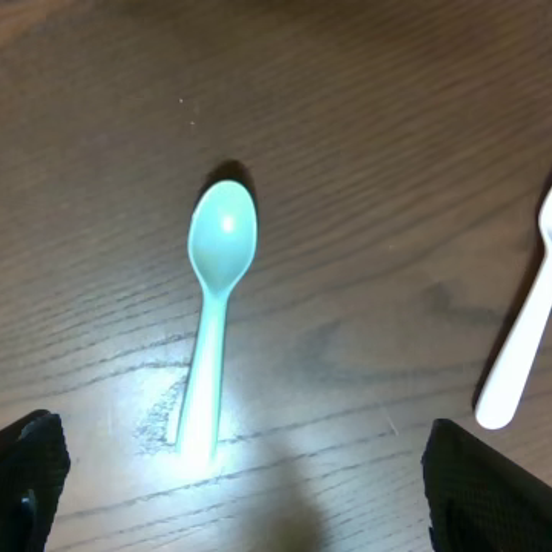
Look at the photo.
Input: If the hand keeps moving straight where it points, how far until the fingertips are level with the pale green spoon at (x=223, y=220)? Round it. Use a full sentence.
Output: The forward offset of the pale green spoon at (x=223, y=220) from the gripper's fingertips along the tool axis is 15 cm.
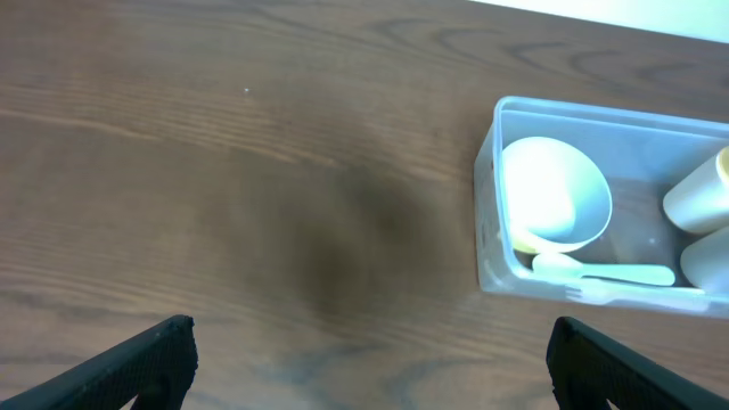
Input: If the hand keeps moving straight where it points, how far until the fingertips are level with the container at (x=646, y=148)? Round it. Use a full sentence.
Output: The forward offset of the container at (x=646, y=148) from the gripper's fingertips along the tool axis is 32 cm.
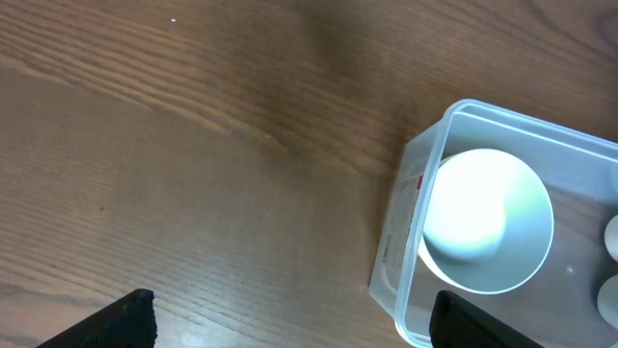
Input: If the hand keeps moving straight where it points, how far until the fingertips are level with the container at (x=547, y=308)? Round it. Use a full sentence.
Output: The forward offset of the container at (x=547, y=308) from the gripper's fingertips along the tool axis is 19 cm.
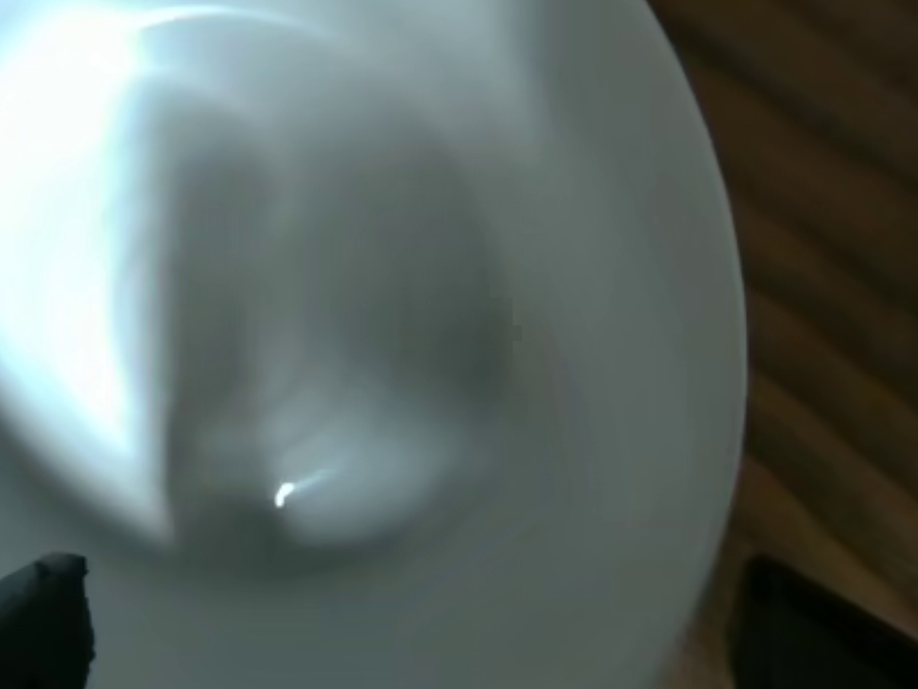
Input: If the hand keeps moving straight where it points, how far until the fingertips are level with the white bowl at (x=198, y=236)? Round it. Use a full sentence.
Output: The forward offset of the white bowl at (x=198, y=236) from the gripper's fingertips along the tool axis is 4 cm.
